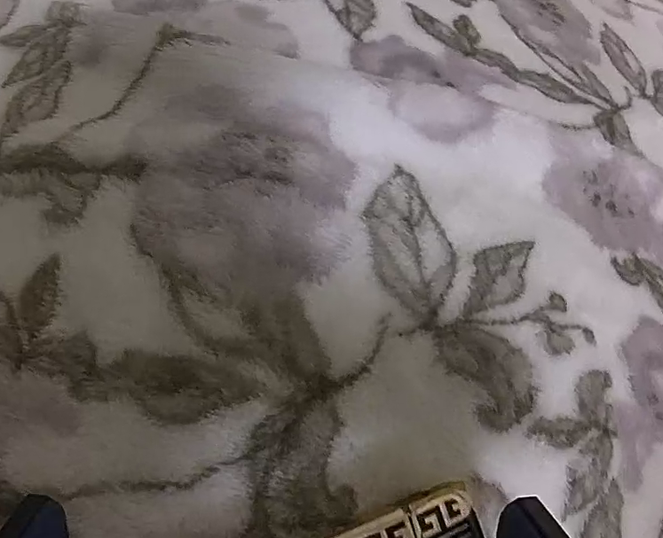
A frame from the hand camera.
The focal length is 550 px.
1. Distance of the spot at (602, 144) from the lens?
A. 0.040m
B. 0.085m
C. 0.183m
D. 0.393m
C. 0.183m
2. Camera-to-spot at (185, 518) range?
A. 0.108m
B. 0.073m
A. 0.108m
3. How far does the camera sit from the spot at (548, 309)?
A. 0.155m
B. 0.614m
C. 0.309m
A. 0.155m
4. Estimate the distance between the camera and the spot at (290, 431).
A. 0.198m
B. 0.075m
C. 0.122m
D. 0.320m
C. 0.122m
5. Depth of the spot at (233, 124) from the viewer?
A. 0.272m
B. 0.089m
C. 0.156m
C. 0.156m
6. Could you estimate how far the spot at (430, 392) is from the camera?
A. 0.081m
B. 0.135m
B. 0.135m
7. the depth at the spot at (2, 300)?
A. 0.056m
B. 0.531m
C. 0.118m
D. 0.251m
C. 0.118m
8. How far is the spot at (430, 392) located from the spot at (548, 309)?
A. 0.025m
B. 0.099m
C. 0.012m
D. 0.050m
D. 0.050m
